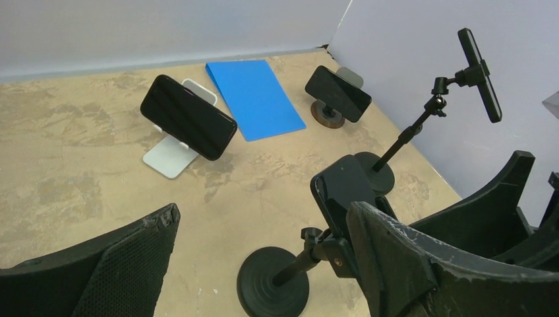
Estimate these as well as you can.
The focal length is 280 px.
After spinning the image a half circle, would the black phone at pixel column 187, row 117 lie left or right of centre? right
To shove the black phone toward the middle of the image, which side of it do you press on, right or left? left
